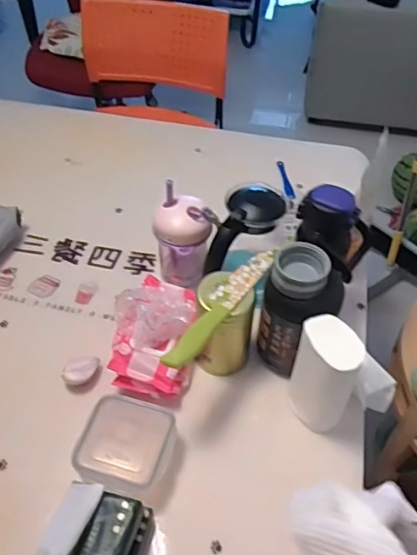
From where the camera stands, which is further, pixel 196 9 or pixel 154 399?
pixel 196 9

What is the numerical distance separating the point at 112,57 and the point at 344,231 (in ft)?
4.132

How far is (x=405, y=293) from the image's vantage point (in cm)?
184.4

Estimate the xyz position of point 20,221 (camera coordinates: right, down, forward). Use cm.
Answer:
(-34.8, -10.5, 97.8)

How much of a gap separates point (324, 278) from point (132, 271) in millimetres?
386

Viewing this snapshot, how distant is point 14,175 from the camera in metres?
1.183

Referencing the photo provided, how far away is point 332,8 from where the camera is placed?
2.091 m

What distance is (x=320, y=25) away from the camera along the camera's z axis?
2149 millimetres

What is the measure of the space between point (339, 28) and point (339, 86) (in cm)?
24.5

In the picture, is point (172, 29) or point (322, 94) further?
point (322, 94)

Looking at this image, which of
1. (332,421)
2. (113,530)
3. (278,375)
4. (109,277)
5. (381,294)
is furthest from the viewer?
(381,294)

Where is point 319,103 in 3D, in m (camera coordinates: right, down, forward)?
(0.502, -0.784, 2.371)

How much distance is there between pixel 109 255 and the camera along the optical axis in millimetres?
966

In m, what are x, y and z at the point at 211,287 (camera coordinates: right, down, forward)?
(0.005, 0.013, 0.719)

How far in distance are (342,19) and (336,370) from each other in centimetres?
192.3

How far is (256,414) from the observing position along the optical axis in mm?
771

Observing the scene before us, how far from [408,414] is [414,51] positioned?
1.606 meters

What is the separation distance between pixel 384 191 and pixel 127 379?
159.2 cm

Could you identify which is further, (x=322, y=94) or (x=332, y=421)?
(x=322, y=94)

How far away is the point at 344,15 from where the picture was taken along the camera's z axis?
6.875ft

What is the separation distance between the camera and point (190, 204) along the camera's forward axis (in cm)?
84.9

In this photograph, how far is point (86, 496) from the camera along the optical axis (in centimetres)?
58.2

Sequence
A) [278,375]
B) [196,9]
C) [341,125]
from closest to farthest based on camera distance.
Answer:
1. [278,375]
2. [196,9]
3. [341,125]
